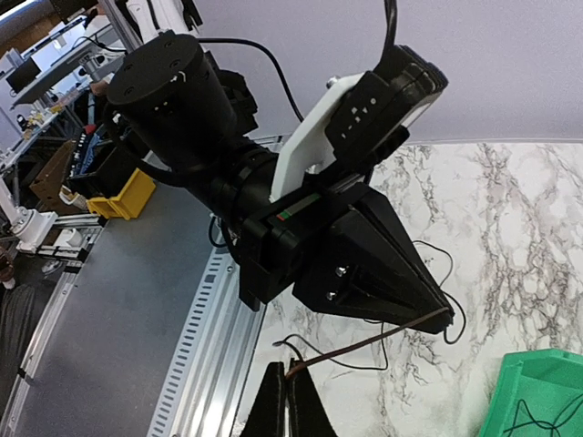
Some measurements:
Which is closest to the camera between the point at x=265, y=346 and the point at x=127, y=190?
Options: the point at x=265, y=346 | the point at x=127, y=190
-> the point at x=265, y=346
I want to know how far the point at x=32, y=196 is from the camera.
Options: 4.902 m | 2.378 m
-> 2.378 m
Of the point at x=175, y=90 and the point at x=204, y=181, which sits deeper in the scene?
Options: the point at x=204, y=181 | the point at x=175, y=90
-> the point at x=204, y=181
Could you estimate how far the point at x=210, y=32 is from the camera?
Options: 0.536 m | 2.362 m | 1.125 m | 0.255 m
-> 0.536 m
What's the depth to the point at x=459, y=158?
Options: 0.917 m | 0.490 m | 1.716 m | 3.212 m
-> 0.490 m
Please estimate how far the point at x=265, y=346 lies from the point at x=210, y=32.
Options: 0.952 m | 1.602 m | 0.337 m | 0.566 m
-> 0.566 m
Measure how far the point at x=175, y=90 and the point at x=127, y=190 are from each other.
Options: 0.313 m | 1.110 m | 0.166 m | 0.590 m
-> 0.590 m
